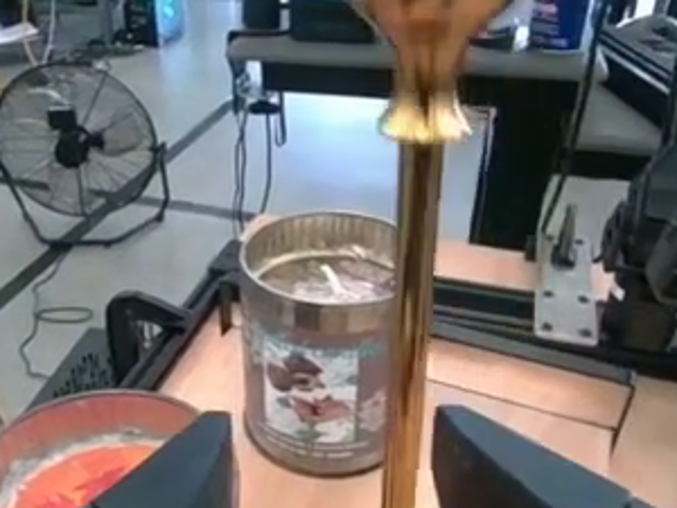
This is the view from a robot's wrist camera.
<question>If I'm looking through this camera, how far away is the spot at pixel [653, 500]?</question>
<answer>1.7 feet</answer>
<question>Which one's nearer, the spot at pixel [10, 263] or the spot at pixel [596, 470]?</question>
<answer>the spot at pixel [596, 470]</answer>
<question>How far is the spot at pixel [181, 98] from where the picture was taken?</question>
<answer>13.1 feet</answer>
